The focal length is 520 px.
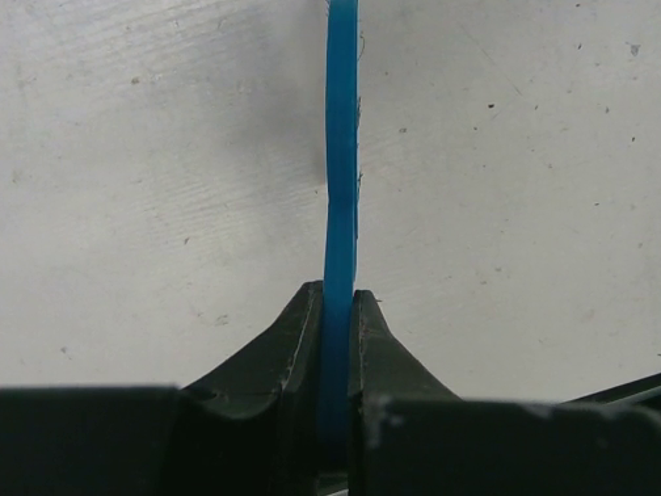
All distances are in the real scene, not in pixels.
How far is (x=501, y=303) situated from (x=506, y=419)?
0.286m

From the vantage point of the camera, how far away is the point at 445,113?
252 mm

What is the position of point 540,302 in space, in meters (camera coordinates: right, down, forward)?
(0.128, 0.033, 0.307)

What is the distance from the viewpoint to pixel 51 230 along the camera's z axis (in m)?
0.258

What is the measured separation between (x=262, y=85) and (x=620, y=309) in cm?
25.4

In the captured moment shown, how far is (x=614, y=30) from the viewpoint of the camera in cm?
24.2

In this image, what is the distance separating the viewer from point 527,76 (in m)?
0.247

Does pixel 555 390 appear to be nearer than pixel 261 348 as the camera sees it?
No

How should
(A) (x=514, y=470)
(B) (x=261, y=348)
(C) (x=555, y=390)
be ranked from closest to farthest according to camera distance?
(A) (x=514, y=470) → (B) (x=261, y=348) → (C) (x=555, y=390)

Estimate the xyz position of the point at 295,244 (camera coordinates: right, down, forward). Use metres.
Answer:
(-0.018, -0.002, 0.274)

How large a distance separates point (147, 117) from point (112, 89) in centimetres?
1.8

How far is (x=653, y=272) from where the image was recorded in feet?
1.002

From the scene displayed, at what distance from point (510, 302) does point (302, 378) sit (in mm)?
245

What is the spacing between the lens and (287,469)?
2.85 inches

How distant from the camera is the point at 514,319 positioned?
31.0 centimetres

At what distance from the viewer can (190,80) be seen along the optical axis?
23.4 centimetres

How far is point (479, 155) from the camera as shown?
26.3 cm

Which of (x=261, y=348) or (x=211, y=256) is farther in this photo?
(x=211, y=256)

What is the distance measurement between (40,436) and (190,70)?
22.2 cm

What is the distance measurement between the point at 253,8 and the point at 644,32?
190 millimetres

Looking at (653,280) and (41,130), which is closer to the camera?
(41,130)

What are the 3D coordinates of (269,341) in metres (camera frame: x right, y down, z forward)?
(-0.012, 0.018, 0.103)

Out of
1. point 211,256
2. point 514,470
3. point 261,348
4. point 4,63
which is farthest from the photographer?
point 211,256
